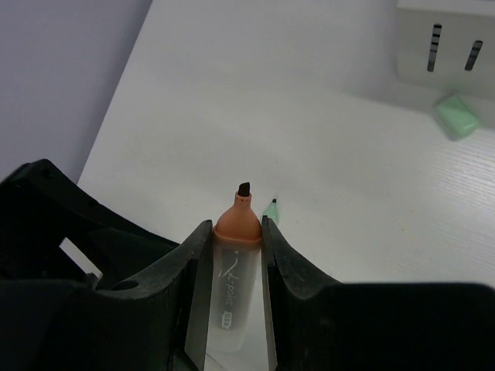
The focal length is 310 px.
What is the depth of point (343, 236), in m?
0.348
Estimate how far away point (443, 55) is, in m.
0.268
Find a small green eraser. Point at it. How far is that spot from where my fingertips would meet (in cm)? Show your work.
Where the fingertips would meet: pixel (238, 227), depth ≈ 14.9 cm
Small green eraser: pixel (452, 110), depth ≈ 30.4 cm
Ahead = object depth - fingertip depth = 30.4 - 14.9 = 15.5 cm
Right of the fingertips ≈ 21.0 cm
Down from the fingertips ≈ -9.7 cm
Total distance = sqrt(ahead^2 + right^2 + down^2) = sqrt(15.5^2 + 21.0^2 + (-9.7)^2) = 27.8 cm
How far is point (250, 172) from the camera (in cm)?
41.5
